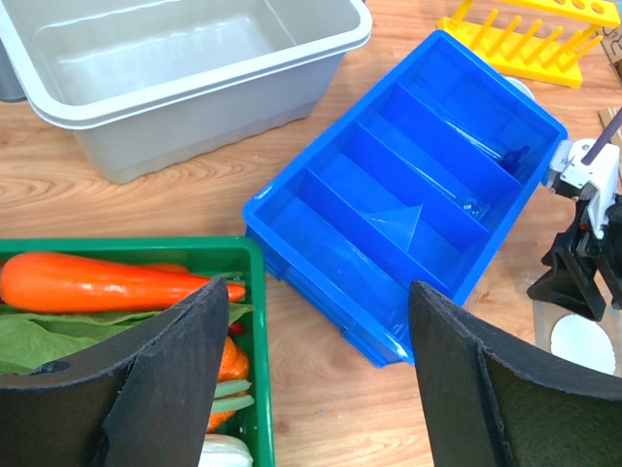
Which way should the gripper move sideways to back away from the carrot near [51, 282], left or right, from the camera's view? Right.
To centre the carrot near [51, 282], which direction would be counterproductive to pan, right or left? Right.
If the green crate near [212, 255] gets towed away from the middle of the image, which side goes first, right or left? Left.
